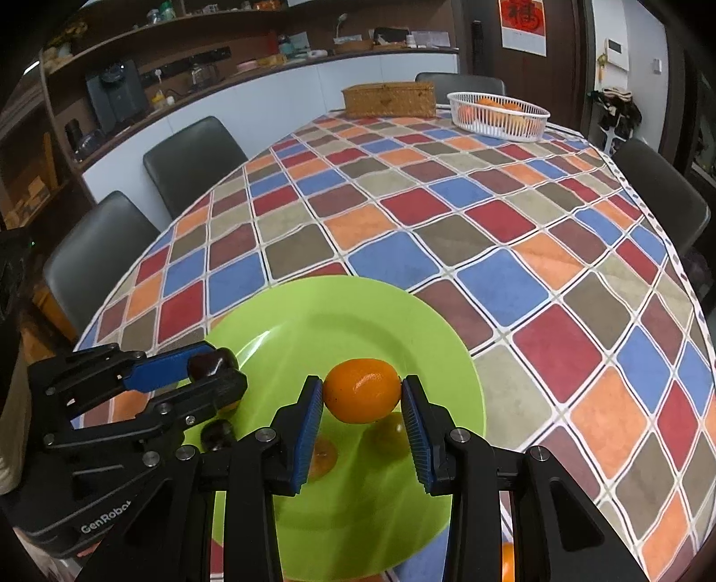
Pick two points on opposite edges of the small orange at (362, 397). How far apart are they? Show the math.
Actual size ≈ 2.9 cm
Edges: (362, 358), (362, 424)
Size in pixels = 424 - 358 = 66 px
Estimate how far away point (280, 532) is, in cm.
11.7
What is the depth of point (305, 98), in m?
1.284
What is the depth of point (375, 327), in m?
0.199
